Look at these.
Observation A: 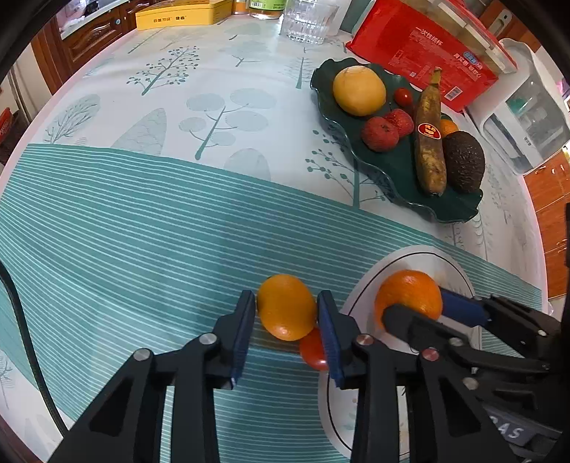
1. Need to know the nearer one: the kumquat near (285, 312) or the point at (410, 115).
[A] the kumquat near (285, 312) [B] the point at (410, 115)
A
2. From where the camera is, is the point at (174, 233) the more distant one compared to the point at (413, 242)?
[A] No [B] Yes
A
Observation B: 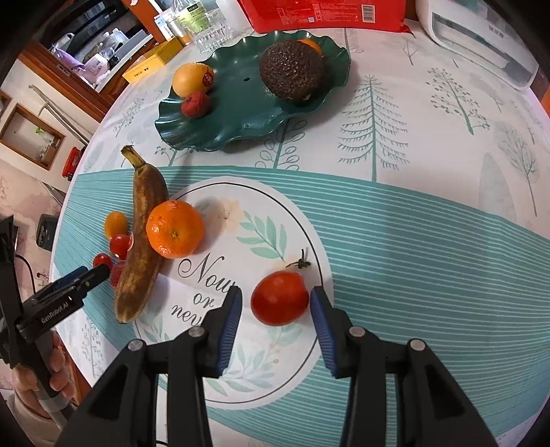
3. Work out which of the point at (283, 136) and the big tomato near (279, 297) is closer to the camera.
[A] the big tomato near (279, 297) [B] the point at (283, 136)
A
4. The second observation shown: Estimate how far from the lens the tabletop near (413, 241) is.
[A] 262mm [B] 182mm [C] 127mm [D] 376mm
C
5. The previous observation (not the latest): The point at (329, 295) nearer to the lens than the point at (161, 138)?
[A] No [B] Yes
B
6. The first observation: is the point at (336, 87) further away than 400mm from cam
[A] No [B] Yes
A
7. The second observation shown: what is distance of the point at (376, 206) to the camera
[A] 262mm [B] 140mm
B
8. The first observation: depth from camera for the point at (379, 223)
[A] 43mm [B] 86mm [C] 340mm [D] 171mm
D
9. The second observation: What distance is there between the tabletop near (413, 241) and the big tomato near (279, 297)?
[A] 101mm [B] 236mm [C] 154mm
A
